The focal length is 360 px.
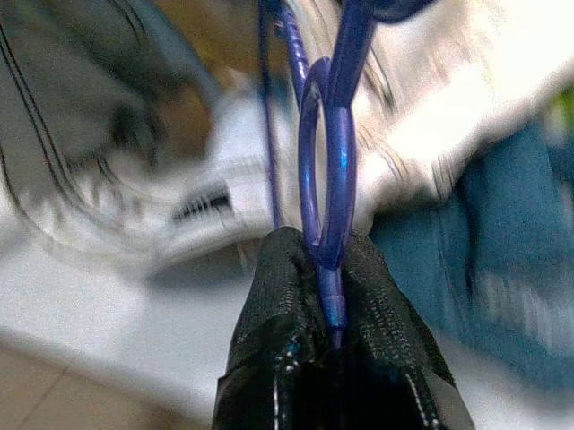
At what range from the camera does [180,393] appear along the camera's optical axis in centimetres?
20.7

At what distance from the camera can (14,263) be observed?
0.299 m

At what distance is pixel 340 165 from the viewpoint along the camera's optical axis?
0.210 ft

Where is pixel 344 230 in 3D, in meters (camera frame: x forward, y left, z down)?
(0.068, -0.011, 0.004)

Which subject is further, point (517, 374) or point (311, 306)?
point (517, 374)

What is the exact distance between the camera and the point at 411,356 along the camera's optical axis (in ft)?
0.185

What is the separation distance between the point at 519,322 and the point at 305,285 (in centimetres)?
17.9

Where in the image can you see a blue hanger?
[327,179]

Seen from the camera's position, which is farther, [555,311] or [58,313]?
[58,313]

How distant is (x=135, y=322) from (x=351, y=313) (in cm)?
22.4

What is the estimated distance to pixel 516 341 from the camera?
190 millimetres

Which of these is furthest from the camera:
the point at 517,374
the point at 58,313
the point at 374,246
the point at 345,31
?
the point at 58,313

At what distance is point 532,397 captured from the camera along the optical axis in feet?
0.578

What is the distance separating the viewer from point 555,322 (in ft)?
0.623

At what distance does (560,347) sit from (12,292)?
370mm

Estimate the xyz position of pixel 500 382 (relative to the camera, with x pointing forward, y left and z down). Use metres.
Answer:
(0.181, -0.106, 0.086)

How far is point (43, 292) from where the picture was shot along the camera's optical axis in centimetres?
28.0

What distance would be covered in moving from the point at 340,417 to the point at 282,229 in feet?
0.133
